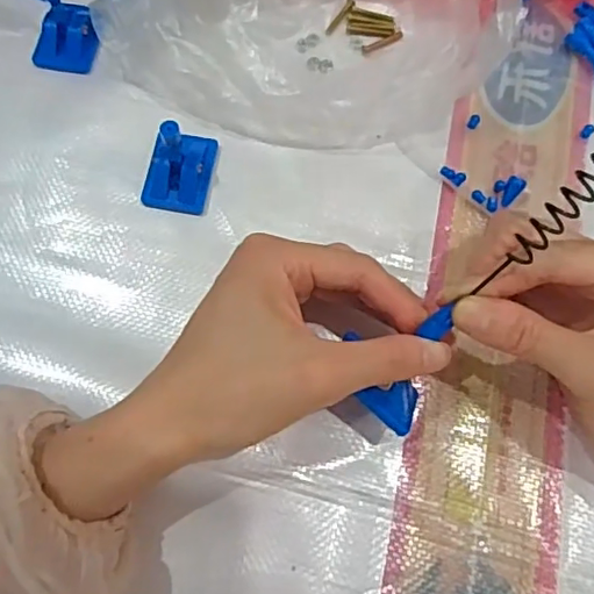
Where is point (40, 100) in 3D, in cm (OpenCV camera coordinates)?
(-15.0, -11.5, 36.7)

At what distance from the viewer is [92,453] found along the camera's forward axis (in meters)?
0.256

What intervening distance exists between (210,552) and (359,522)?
0.069 m

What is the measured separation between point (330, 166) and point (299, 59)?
0.233 ft

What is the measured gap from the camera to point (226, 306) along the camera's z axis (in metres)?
0.267

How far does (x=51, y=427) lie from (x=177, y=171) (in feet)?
0.471

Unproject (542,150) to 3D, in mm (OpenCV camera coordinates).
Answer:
(132, -81, 361)

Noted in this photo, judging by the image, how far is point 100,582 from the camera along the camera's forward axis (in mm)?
251

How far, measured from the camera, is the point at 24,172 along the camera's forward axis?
0.356m

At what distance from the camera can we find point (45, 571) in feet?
0.768

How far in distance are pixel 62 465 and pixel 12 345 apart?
9.5 cm

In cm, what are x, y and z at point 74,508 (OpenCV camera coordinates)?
(-8.7, 8.1, 25.5)

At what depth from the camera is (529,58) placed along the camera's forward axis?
0.378 meters

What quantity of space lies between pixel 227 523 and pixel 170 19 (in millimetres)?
251

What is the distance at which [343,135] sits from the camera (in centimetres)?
36.0

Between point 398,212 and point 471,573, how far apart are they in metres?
0.177

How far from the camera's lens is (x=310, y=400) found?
256 millimetres

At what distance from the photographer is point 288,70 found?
0.372m
